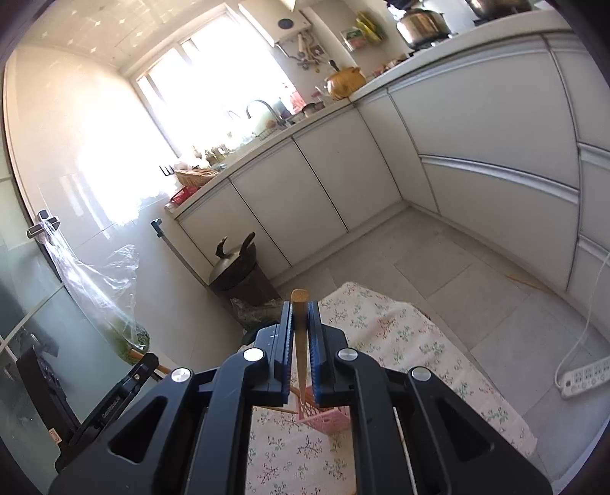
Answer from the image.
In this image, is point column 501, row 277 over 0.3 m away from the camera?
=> Yes.
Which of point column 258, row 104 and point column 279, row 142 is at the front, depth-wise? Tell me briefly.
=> Closer: point column 279, row 142
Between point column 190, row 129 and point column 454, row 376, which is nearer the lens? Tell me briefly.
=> Closer: point column 454, row 376
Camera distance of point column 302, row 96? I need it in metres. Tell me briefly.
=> About 1.48 m.
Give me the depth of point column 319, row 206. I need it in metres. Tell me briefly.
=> About 1.30 m.
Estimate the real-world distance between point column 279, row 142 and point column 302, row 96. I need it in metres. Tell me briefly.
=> Somewhere around 0.69 m.
